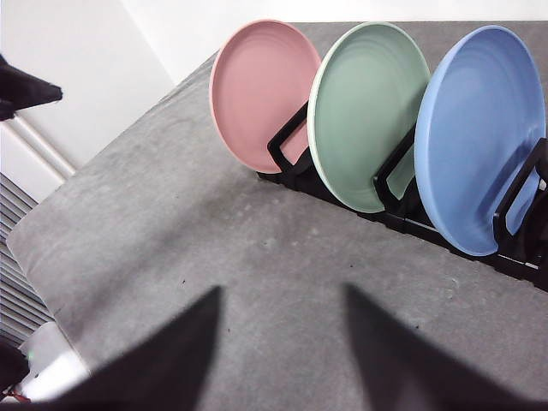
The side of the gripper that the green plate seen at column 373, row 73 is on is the right.
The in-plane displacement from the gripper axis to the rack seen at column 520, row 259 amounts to 217 millimetres right and 102 millimetres down.
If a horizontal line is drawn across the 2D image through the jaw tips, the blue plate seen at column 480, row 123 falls above it.
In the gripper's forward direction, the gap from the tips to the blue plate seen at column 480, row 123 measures 266 millimetres.
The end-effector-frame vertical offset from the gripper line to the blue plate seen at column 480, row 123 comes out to 10 millimetres up.
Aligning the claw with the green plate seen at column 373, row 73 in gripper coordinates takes 102 millimetres right and 53 millimetres up.
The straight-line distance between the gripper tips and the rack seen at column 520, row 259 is 316 millimetres.
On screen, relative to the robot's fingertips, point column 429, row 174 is higher.
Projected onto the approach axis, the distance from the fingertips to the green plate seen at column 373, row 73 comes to 345 millimetres.
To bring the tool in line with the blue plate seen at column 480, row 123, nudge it right.
